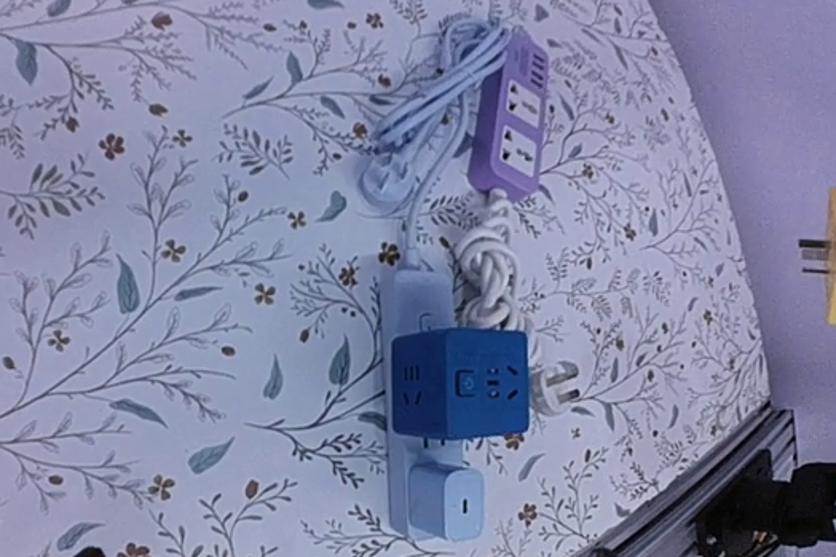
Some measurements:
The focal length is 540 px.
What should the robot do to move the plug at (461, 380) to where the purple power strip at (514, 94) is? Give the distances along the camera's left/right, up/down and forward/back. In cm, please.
right by 7.9, up by 21.3, forward by 13.3
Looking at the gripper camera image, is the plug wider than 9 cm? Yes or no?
no
